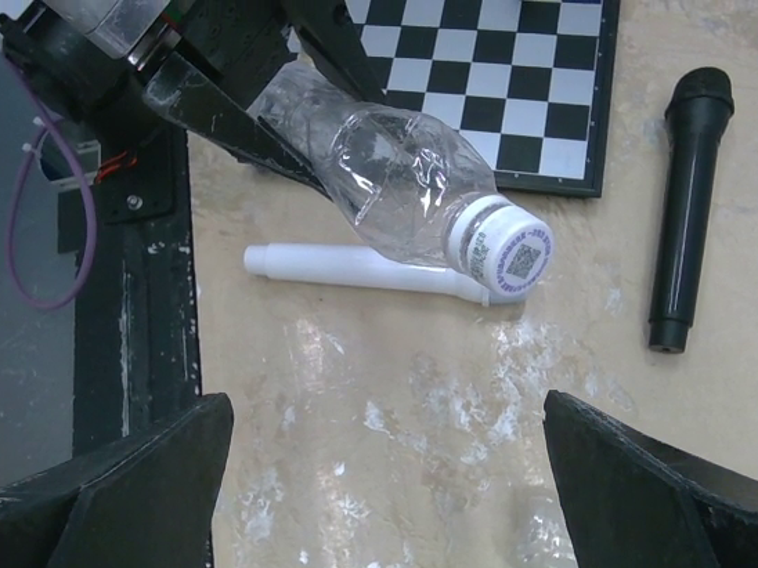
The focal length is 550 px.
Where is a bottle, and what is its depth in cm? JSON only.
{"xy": [412, 187], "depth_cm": 20.5}
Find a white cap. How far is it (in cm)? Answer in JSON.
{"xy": [511, 245], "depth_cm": 18.0}
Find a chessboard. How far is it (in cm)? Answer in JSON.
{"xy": [516, 72], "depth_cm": 47.3}
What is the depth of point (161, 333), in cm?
46.8
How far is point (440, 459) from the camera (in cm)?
41.4
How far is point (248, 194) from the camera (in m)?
0.499
